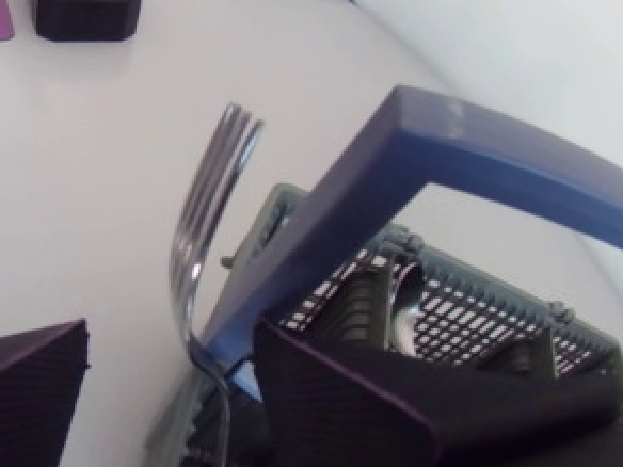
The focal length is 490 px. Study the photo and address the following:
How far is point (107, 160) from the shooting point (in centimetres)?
31.7

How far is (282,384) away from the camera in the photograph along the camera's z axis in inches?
4.37

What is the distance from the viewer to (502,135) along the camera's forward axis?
0.281ft

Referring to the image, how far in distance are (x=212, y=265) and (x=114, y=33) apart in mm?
267

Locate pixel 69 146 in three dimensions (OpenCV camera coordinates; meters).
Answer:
(-0.171, -0.063, 0.311)

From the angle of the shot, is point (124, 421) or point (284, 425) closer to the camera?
point (284, 425)

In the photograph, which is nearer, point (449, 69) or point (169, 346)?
point (169, 346)

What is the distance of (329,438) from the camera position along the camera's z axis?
8.7cm

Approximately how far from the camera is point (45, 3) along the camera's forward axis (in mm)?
355

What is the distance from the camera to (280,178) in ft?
1.243

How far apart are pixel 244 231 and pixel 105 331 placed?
0.121 metres

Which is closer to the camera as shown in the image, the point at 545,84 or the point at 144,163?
the point at 144,163

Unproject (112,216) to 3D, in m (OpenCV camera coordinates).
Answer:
(-0.126, -0.010, 0.290)

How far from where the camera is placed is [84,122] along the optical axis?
33.2 centimetres

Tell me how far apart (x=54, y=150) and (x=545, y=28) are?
57.4 centimetres

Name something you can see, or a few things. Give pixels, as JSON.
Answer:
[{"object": "blue handle", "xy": [581, 199]}, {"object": "silver fork", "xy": [208, 210]}]

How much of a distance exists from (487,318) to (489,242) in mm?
241

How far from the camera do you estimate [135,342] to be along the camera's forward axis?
9.70 inches
